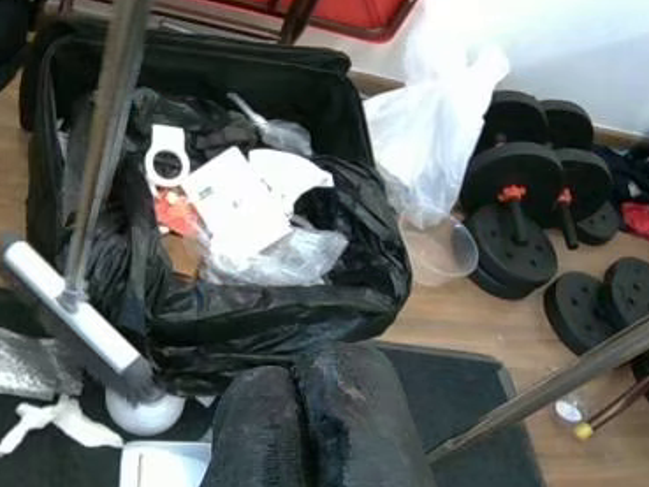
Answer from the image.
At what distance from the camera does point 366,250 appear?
98.0 cm
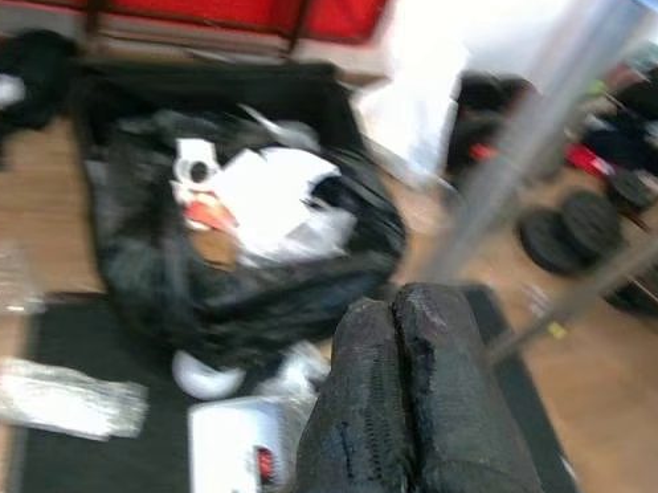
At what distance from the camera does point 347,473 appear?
6.3 cm
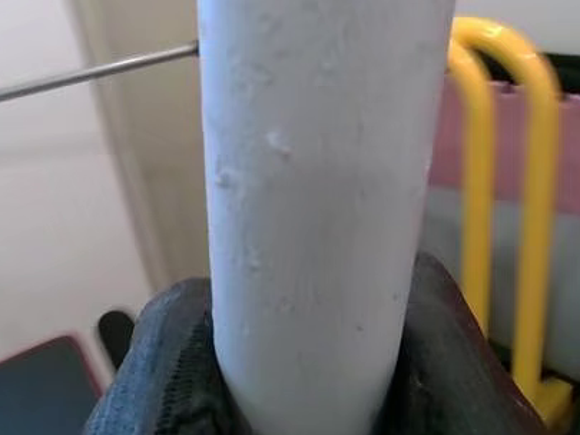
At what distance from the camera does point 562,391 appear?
98.5 cm
